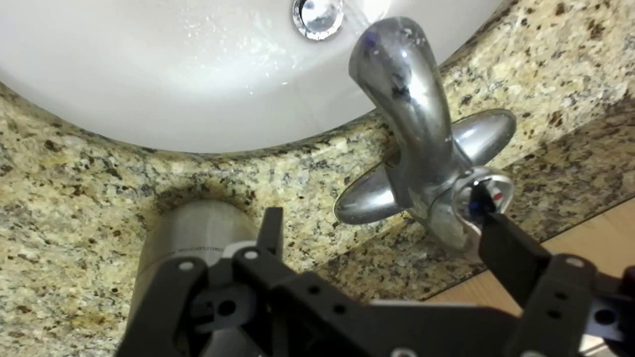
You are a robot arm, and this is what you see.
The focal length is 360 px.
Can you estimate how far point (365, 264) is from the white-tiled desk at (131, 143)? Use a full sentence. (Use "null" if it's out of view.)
null

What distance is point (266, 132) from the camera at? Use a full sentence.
In camera coordinates, point (266, 132) has a depth of 27.4 cm.

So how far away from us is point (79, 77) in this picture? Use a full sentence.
Point (79, 77) has a depth from the camera of 23.0 cm.

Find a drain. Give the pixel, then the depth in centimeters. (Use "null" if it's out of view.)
(318, 15), 24.0 cm

